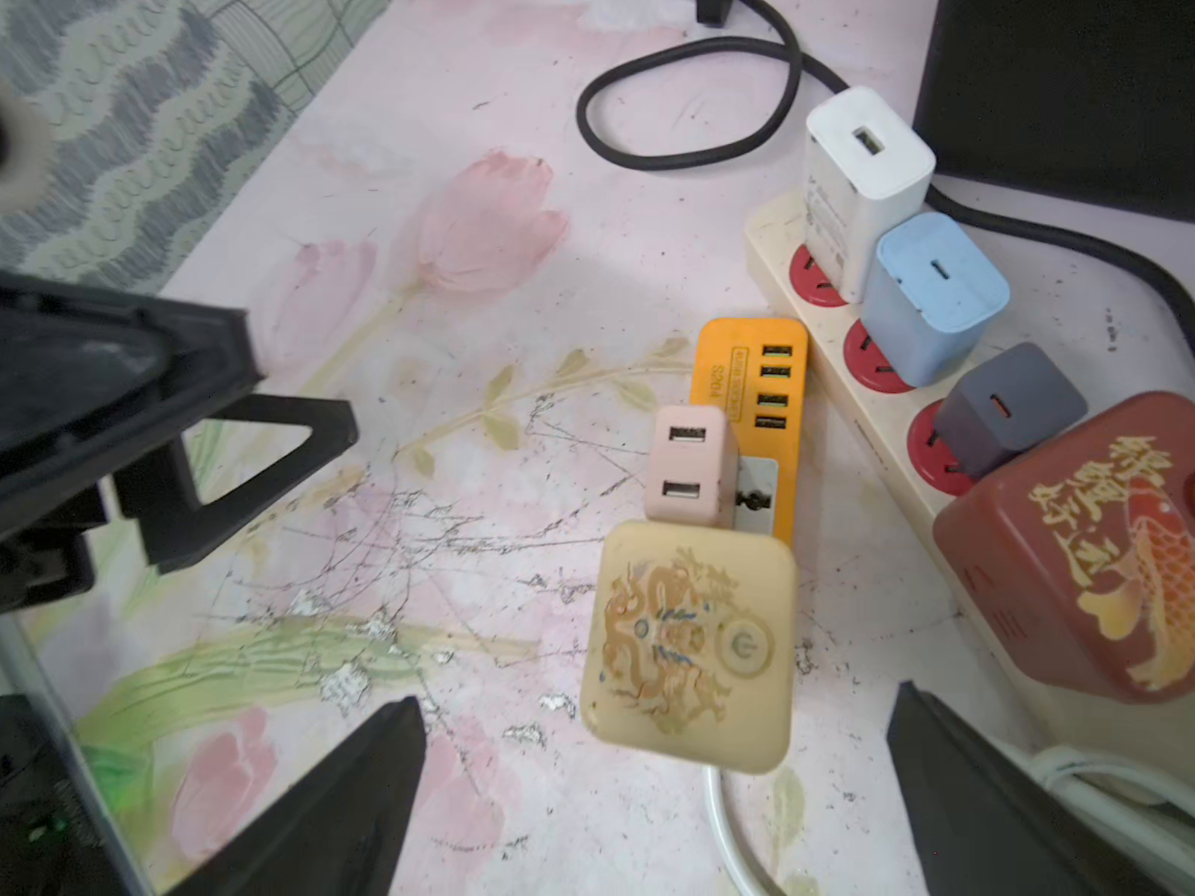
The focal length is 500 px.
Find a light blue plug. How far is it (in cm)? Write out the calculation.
Location: (939, 290)
Edge pixels: (877, 242), (971, 348)
Size in the image = √((971 − 877)² + (348 − 242)²) = 142 px
Physical size ≈ 4.6 cm
Distance = focal length × physical size / size in the image = 500 × 4.6 / 142 = 16.2 cm
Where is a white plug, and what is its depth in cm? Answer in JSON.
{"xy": [869, 160], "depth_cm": 16.9}
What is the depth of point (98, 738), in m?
0.285
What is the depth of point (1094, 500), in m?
0.123
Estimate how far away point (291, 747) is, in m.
0.254
